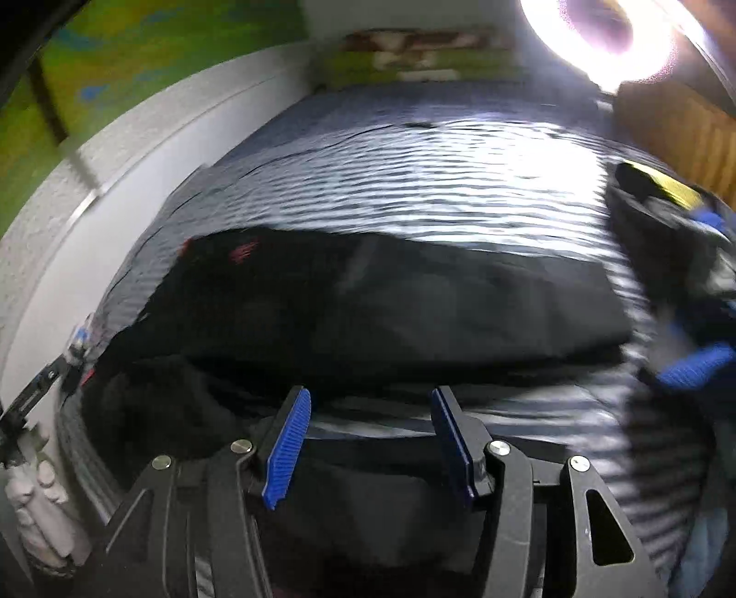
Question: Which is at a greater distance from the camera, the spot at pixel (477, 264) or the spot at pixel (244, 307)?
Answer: The spot at pixel (244, 307).

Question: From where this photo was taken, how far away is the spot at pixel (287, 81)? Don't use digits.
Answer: Ninety-four centimetres.

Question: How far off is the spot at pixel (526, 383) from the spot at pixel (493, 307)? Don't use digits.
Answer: Seven centimetres.

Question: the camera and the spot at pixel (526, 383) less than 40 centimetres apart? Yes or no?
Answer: Yes.

